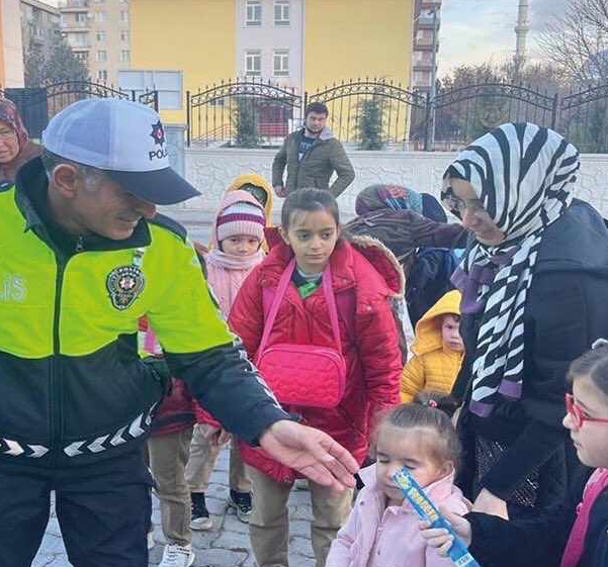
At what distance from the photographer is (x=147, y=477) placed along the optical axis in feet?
7.08

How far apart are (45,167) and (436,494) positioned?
1406mm

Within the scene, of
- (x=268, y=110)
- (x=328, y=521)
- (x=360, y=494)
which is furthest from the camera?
(x=268, y=110)

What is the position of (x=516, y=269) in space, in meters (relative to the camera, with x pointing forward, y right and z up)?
(2.22, 0.61, 0.04)

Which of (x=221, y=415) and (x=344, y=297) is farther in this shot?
(x=344, y=297)

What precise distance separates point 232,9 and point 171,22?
3669 mm

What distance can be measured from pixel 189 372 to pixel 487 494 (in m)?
0.93

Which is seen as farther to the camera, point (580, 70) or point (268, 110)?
point (580, 70)

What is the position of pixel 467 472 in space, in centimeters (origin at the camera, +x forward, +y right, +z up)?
(255, 55, -64)

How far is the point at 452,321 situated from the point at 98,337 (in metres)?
1.94

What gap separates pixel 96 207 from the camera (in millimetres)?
1852

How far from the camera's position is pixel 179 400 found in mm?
3148

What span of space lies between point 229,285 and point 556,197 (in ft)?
6.14

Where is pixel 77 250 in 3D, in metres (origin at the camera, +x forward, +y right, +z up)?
(1.92, -0.58, 0.09)

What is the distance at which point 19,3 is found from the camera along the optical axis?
54.8 metres

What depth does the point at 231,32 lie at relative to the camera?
44.5 metres

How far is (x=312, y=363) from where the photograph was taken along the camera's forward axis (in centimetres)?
286

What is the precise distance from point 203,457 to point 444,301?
1.41 metres

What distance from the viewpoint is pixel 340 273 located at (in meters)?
2.94

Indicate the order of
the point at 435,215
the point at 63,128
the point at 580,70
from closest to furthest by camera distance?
1. the point at 63,128
2. the point at 435,215
3. the point at 580,70

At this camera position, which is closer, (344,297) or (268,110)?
(344,297)

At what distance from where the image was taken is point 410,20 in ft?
136

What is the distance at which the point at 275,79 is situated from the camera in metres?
44.8
